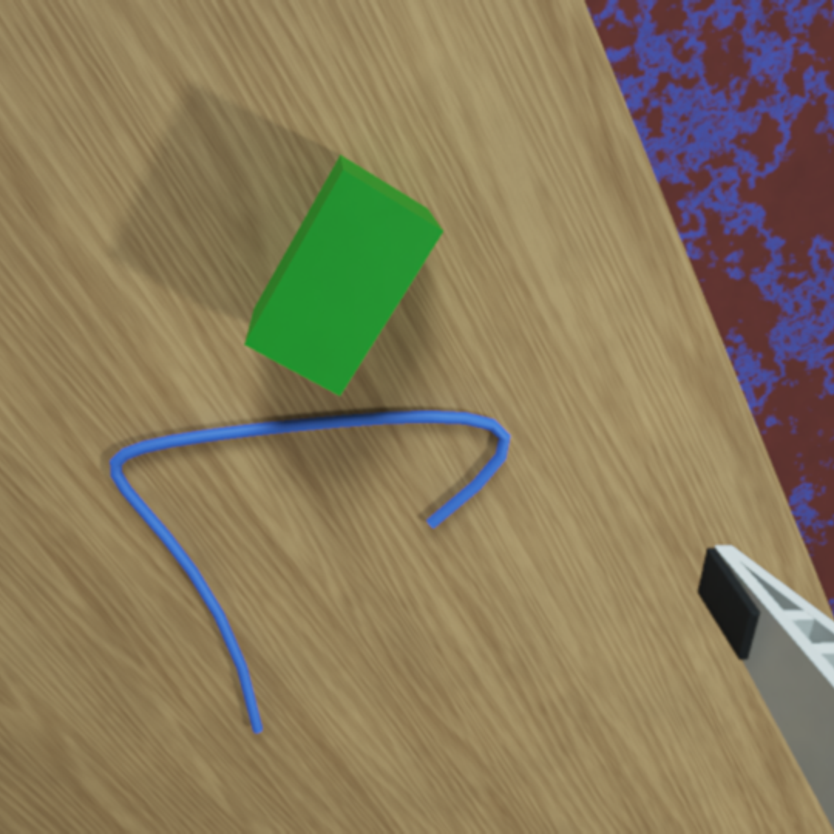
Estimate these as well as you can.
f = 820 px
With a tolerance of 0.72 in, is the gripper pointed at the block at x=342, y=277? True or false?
True.
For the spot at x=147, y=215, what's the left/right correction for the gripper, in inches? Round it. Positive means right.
-3
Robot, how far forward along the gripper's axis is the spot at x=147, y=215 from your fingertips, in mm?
231
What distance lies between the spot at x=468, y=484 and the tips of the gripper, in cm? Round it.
26
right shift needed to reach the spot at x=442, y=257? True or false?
True.
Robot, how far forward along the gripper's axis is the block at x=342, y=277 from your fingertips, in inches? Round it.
7
